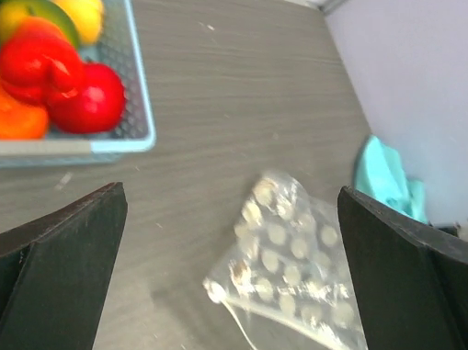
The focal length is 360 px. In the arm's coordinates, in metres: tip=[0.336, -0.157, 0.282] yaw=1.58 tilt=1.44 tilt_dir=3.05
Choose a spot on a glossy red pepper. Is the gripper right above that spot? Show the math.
Glossy red pepper: pixel (39, 65)
Going straight down, the gripper lands at: (59, 282)
Error right in the image ≈ -0.078 m
Error up in the image ≈ 0.130 m
Image right, in the arm's axes = (cos(yaw), sin(yaw)) = (cos(1.58), sin(1.58)) = (-0.009, 1.000)
Image up, in the arm's axes = (-sin(yaw), cos(yaw)) = (-1.000, -0.009)
Move = error right × image right + error up × image up = -0.078 × (-0.009, 1.000) + 0.130 × (-1.000, -0.009) = (-0.129, -0.079) m
New position = tip + move = (0.336, -0.157) + (-0.129, -0.079) = (0.207, -0.236) m
Length of the move = √((-0.129)² + (-0.079)²) = 0.151 m
Lined up (within 0.02 m)? 0.151 ≥ 0.02, so no
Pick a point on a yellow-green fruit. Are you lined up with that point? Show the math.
Yellow-green fruit: pixel (84, 6)
Going straight down, the gripper lands at: (59, 282)
Error right in the image ≈ -0.058 m (measured parallel to the ground, though from here the point appears right of the landing spot)
Error up in the image ≈ 0.266 m
Image right, in the arm's axes = (cos(yaw), sin(yaw)) = (cos(1.58), sin(1.58)) = (-0.009, 1.000)
Image up, in the arm's axes = (-sin(yaw), cos(yaw)) = (-1.000, -0.009)
Move = error right × image right + error up × image up = -0.058 × (-0.009, 1.000) + 0.266 × (-1.000, -0.009) = (-0.265, -0.060) m
New position = tip + move = (0.336, -0.157) + (-0.265, -0.060) = (0.071, -0.217) m
Length of the move = √((-0.265)² + (-0.060)²) = 0.272 m
Lined up (within 0.02 m)? 0.272 ≥ 0.02, so no
